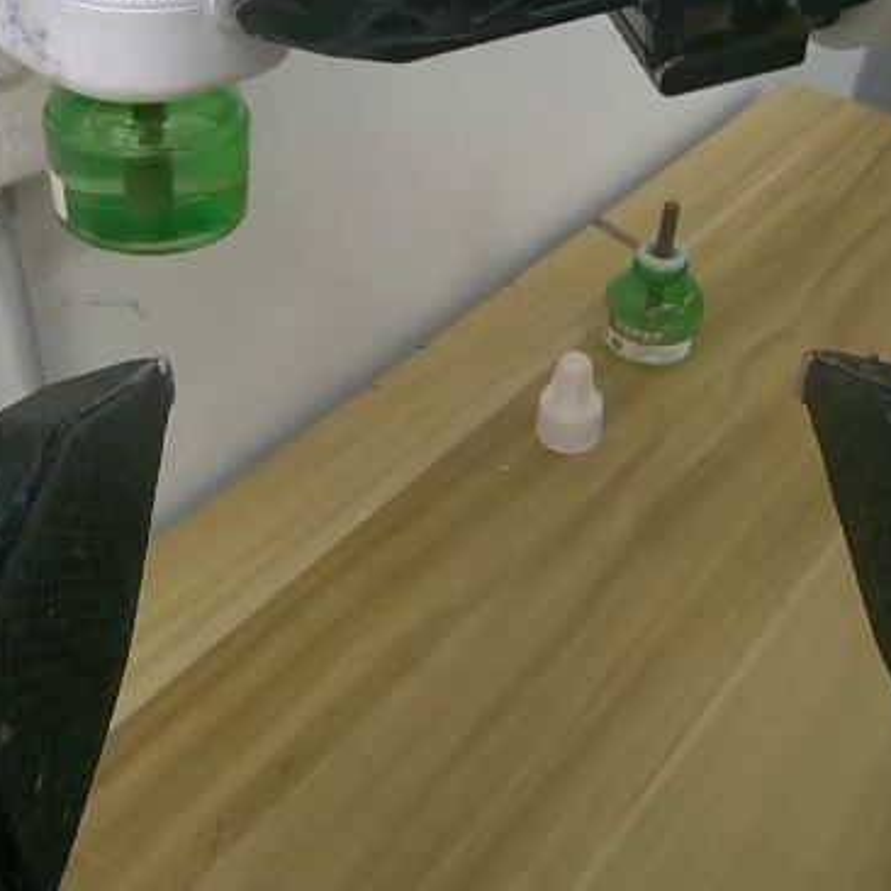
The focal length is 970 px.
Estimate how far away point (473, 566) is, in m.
0.365
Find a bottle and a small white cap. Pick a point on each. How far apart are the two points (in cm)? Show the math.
Bottle: at (658, 300), depth: about 42.2 cm
Small white cap: at (570, 417), depth: about 39.7 cm
Offset in the image plane: about 6.4 cm
Depth offset = 42.2 - 39.7 = 2.5 cm
Straight-line distance = sqrt(offset in the image plane^2 + depth offset^2) = sqrt(6.4^2 + 2.5^2) = 6.9 cm
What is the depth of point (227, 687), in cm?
33.0
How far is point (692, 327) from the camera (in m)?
0.432
